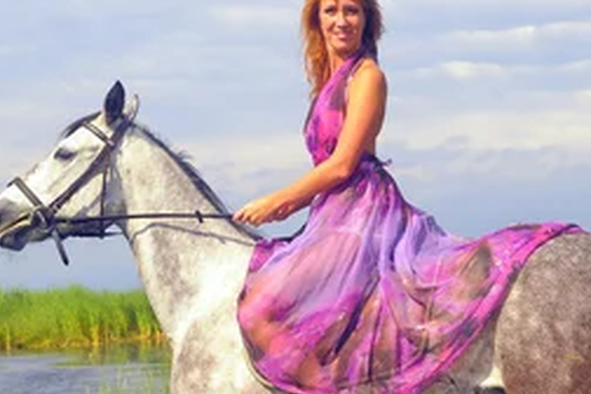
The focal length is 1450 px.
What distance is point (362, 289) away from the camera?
5.94 meters

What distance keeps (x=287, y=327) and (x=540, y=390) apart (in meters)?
1.08

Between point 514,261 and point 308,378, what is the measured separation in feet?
3.24

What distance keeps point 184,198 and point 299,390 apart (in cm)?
114

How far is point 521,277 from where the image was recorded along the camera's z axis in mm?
5701

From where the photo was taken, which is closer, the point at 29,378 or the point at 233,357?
the point at 233,357

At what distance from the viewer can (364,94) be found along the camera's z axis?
20.2 feet

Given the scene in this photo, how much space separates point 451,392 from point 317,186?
1.04 meters

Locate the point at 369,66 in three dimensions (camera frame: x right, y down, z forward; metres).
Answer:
(0.32, -0.56, 6.25)

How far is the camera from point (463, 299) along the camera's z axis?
5.74 meters

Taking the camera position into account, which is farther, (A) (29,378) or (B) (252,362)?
(A) (29,378)

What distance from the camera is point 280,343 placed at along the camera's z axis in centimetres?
602

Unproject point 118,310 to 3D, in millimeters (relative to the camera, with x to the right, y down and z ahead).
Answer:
(-3153, 2029, 25895)

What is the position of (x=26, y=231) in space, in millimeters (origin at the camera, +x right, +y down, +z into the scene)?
(-1230, 158, 6700)

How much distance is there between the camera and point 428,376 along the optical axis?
5763 mm

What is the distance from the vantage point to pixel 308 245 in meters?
6.13

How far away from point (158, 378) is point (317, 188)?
1219 cm

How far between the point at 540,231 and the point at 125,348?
63.9ft

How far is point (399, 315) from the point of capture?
5857mm

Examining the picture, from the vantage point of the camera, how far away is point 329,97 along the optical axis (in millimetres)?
6333
